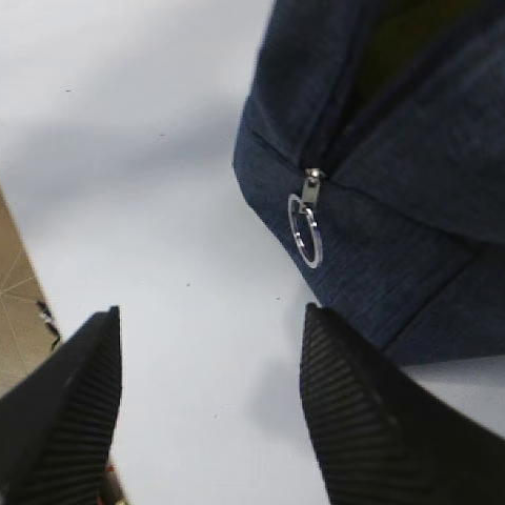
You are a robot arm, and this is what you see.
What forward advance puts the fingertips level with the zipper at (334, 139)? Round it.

Estimated 2 inches.

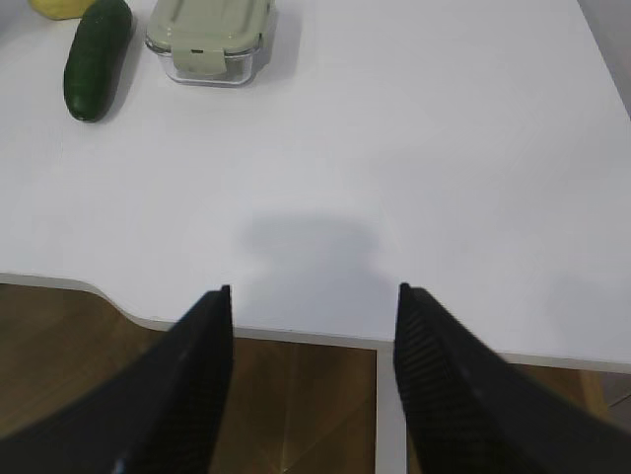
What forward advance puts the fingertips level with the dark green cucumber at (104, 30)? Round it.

Estimated 16 inches.

